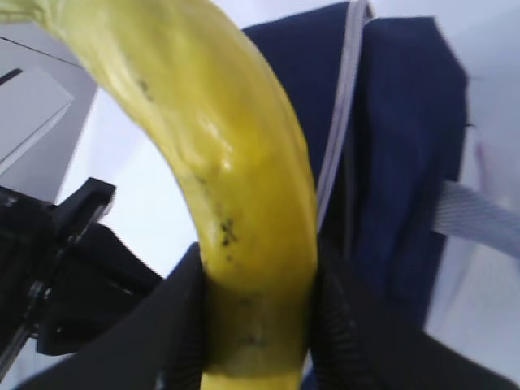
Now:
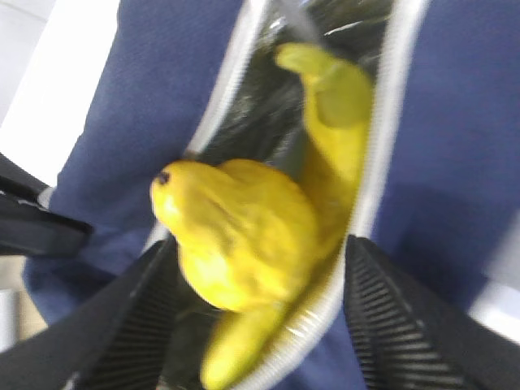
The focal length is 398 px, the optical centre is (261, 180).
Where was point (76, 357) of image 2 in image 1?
on the gripper
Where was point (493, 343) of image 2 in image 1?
on the gripper
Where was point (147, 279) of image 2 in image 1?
on the gripper
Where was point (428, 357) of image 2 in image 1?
on the gripper
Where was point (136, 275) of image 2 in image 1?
on the gripper
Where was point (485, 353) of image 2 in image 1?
on the gripper
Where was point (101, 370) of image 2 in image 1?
on the gripper
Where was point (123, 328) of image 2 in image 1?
on the gripper
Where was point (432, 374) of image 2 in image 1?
on the gripper
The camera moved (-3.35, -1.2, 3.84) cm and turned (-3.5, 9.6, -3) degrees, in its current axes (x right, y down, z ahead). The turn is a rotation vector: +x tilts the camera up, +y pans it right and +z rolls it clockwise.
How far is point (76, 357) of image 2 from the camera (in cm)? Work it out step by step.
In image 1: it moves with the camera, so can't triangulate
Depth by eye ≈ 6.4 cm
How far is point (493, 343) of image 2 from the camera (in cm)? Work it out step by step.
In image 1: it moves with the camera, so can't triangulate
Depth by eye ≈ 6.8 cm
